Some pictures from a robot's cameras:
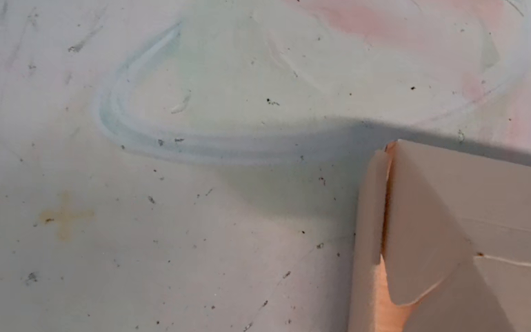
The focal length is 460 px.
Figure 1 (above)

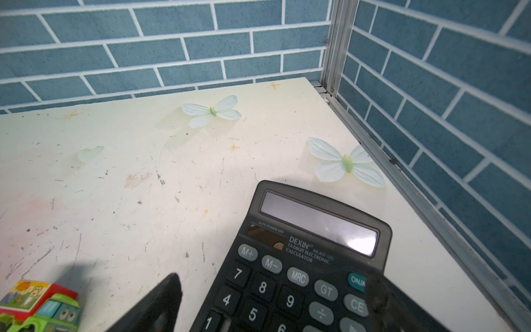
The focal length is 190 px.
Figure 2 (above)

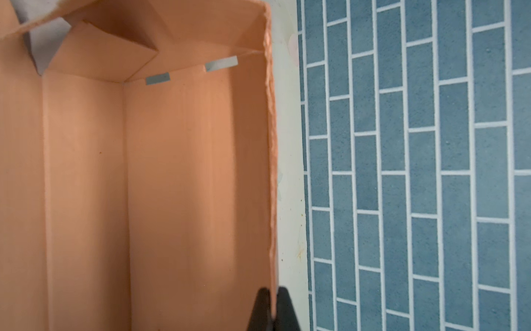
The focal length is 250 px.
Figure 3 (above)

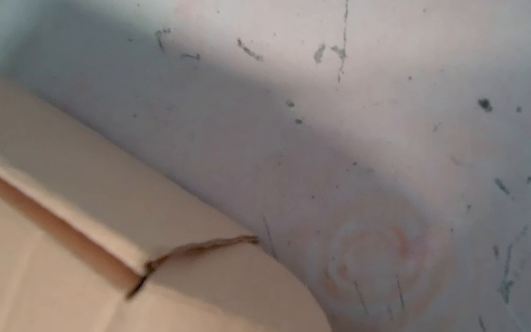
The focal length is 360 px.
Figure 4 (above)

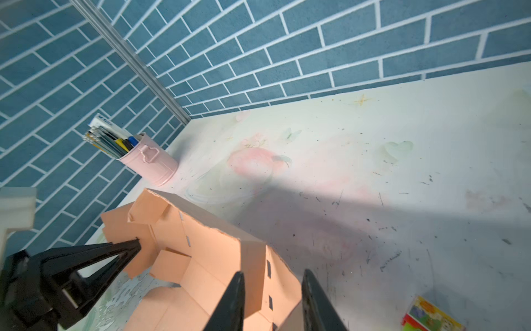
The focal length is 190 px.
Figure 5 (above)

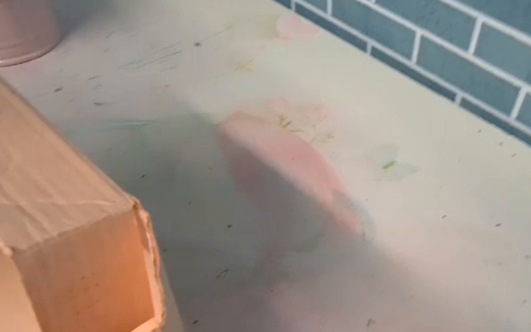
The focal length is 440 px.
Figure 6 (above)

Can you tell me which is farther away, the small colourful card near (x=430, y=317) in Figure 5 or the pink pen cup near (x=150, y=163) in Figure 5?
The pink pen cup, by depth.
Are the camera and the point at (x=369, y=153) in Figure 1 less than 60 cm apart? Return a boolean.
True
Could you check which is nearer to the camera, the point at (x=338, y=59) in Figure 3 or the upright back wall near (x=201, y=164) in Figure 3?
That's the upright back wall near (x=201, y=164) in Figure 3.
